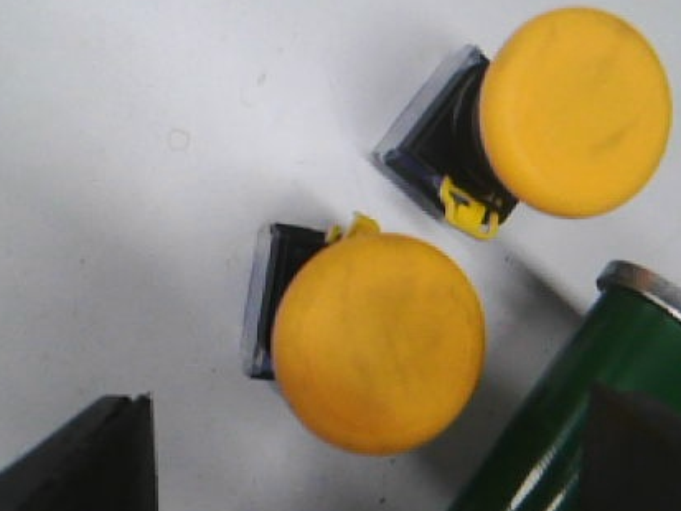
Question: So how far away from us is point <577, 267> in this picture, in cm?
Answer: It's 23.1 cm away.

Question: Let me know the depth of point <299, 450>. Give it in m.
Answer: It's roughly 0.215 m from the lens.

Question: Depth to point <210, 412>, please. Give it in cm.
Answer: Roughly 20.9 cm.

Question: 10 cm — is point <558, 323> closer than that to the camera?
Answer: no

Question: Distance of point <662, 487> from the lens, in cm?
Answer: Maybe 9.6 cm.

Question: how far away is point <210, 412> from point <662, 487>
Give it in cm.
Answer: Around 13.4 cm.

